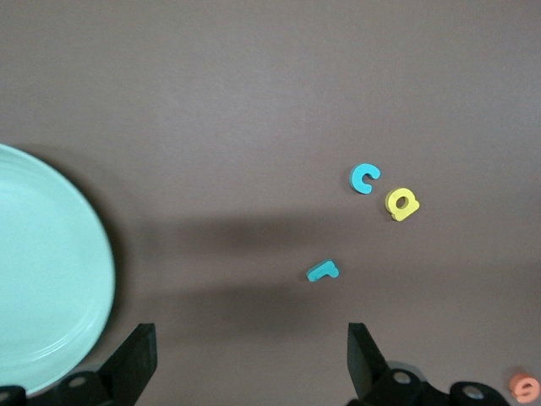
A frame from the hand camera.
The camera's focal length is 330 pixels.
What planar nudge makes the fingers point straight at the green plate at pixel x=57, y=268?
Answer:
Move the gripper 16.3cm left and 0.4cm up.
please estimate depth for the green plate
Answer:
26.0cm.
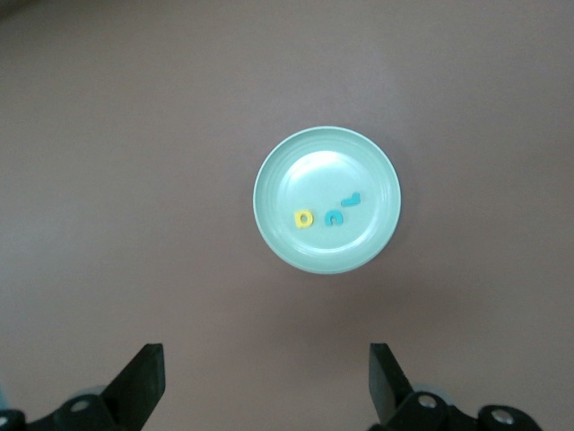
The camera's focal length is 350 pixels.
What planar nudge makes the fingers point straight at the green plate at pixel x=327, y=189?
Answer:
Move the gripper 6.3cm right and 7.6cm up.
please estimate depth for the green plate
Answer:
48.6cm.
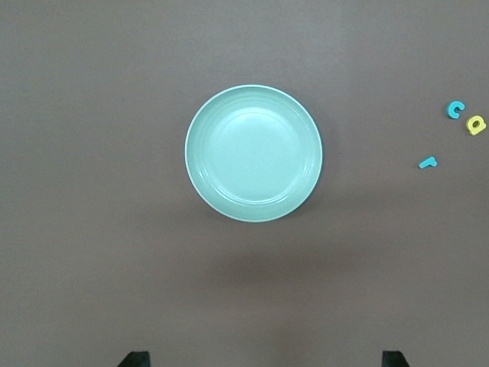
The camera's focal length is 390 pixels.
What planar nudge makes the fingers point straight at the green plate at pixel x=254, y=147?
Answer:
Move the gripper 4.7cm left and 12.1cm up.
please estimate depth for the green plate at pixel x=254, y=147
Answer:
58.3cm.
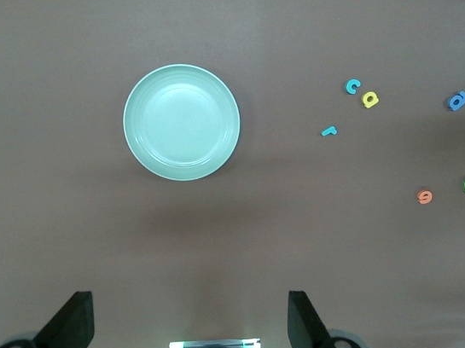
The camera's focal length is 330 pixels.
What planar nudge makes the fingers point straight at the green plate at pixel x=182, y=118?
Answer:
Move the gripper 4.4cm left and 12.2cm up.
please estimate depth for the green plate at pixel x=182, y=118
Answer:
58.1cm.
